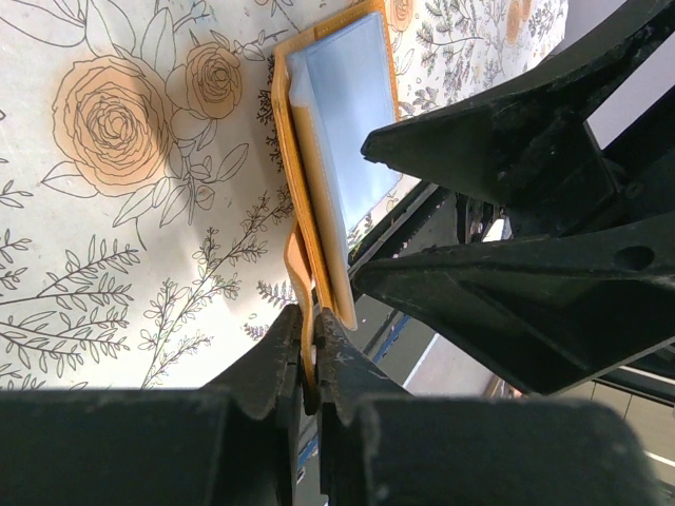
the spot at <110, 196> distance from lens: 13.6 cm
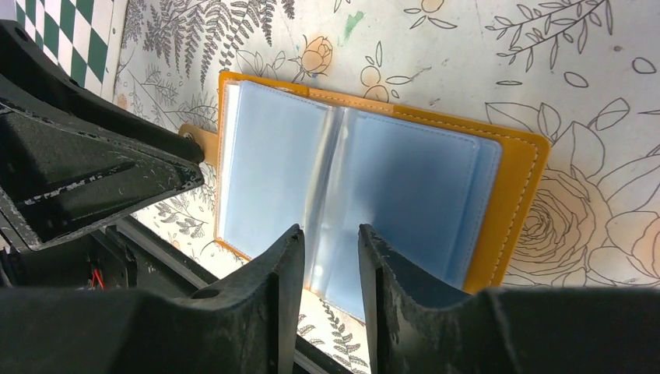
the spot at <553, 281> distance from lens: 11.5 cm
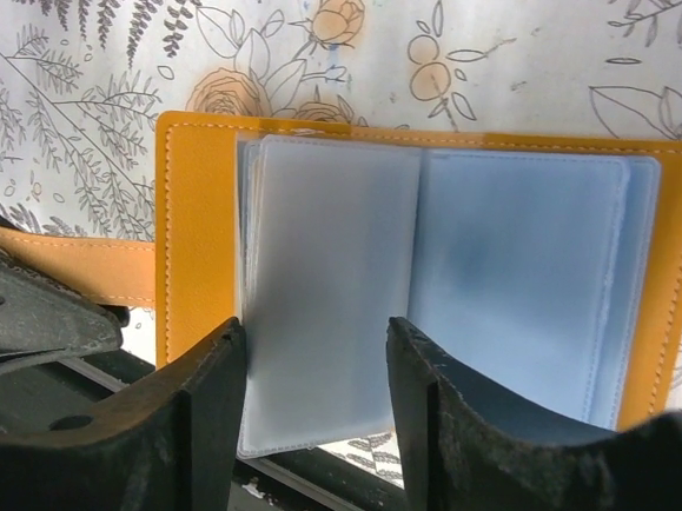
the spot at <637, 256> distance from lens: 13.4 cm
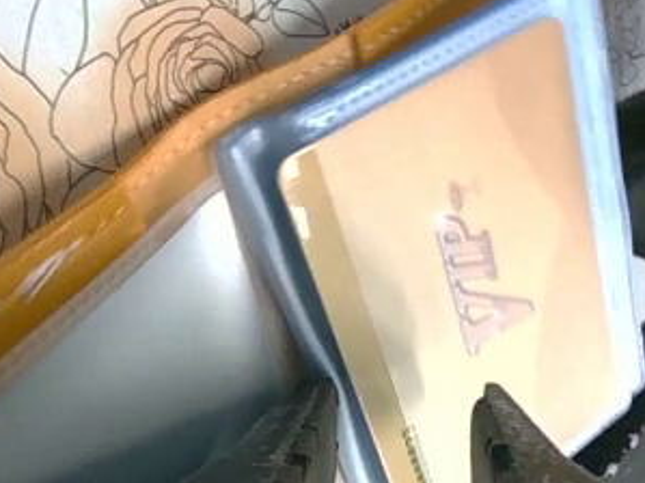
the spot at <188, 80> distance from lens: 12.6 cm
